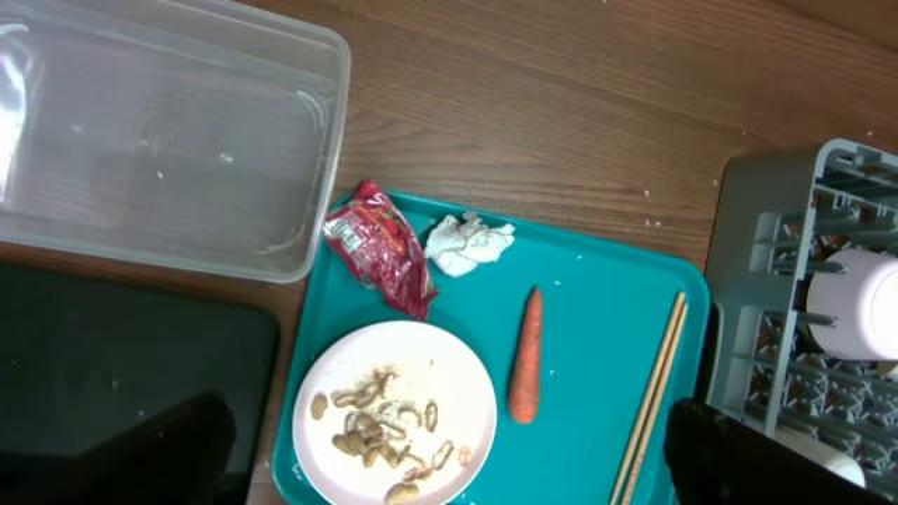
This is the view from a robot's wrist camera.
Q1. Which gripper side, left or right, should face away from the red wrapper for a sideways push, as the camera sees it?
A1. Right

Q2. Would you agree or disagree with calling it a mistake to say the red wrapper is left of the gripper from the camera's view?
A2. Disagree

